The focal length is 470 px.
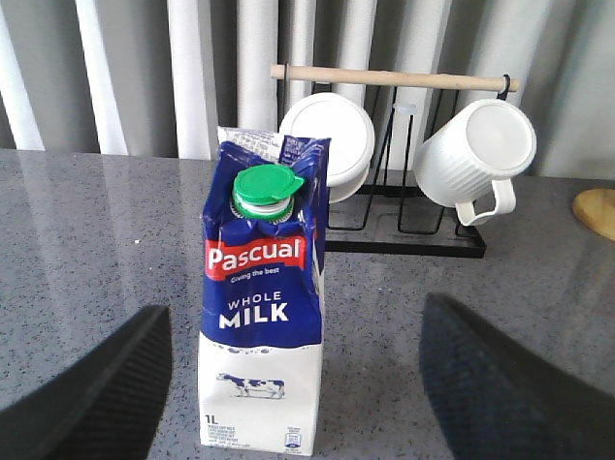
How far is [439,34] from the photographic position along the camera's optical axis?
22.36 inches

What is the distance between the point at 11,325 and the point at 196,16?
378 millimetres

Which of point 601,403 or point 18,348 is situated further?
point 18,348

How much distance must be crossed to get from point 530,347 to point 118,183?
49.1cm

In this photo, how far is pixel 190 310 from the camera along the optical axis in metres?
0.426

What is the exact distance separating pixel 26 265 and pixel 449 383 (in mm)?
468

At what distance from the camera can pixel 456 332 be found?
0.094 meters

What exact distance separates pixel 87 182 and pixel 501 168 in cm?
47.9

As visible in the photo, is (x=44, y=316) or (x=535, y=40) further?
(x=535, y=40)

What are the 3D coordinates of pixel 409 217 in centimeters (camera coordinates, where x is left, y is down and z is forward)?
(-12.2, -1.5, 56.5)

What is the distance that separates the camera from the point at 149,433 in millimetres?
95

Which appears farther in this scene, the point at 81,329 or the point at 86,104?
the point at 86,104

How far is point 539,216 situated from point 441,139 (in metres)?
0.233

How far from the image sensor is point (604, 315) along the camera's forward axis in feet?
1.493

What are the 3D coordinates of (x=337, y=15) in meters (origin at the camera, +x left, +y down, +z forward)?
(-0.036, -0.264, 0.575)

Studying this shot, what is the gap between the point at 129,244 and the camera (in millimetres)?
498

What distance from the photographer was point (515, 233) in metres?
0.559

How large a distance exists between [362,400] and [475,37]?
478 mm

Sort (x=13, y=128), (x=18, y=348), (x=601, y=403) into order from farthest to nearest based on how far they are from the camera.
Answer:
1. (x=13, y=128)
2. (x=18, y=348)
3. (x=601, y=403)

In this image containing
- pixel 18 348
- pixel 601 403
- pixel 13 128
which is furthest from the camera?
pixel 13 128

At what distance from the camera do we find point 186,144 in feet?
2.141

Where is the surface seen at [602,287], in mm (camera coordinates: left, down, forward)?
(-300, 58, 489)

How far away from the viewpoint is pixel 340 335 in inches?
16.23
